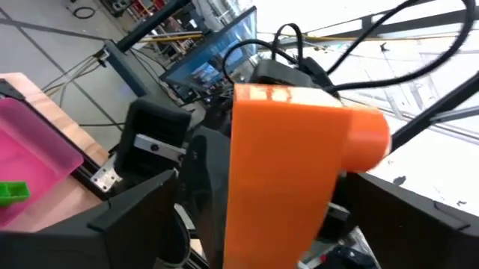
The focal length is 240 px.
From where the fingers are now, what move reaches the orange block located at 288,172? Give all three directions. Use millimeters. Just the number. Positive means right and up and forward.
7, 13, -18
